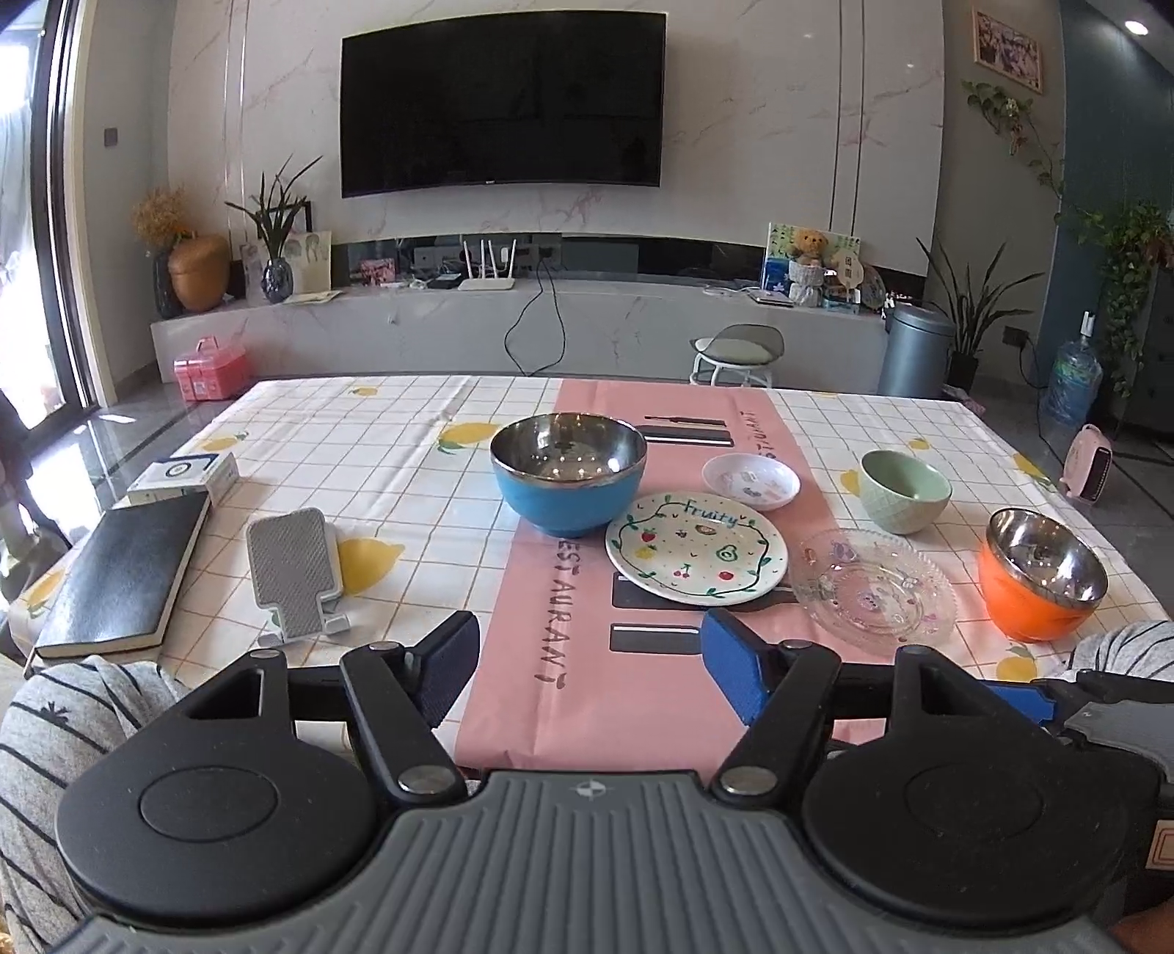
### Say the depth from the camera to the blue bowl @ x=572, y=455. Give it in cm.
48.6 centimetres

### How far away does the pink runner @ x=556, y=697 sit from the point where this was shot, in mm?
319 millimetres

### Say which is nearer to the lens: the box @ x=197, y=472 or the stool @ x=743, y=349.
the box

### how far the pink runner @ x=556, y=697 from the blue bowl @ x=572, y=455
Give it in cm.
23.0 centimetres

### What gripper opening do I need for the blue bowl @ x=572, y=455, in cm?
11.3 centimetres

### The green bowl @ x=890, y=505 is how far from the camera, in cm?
44.3 centimetres

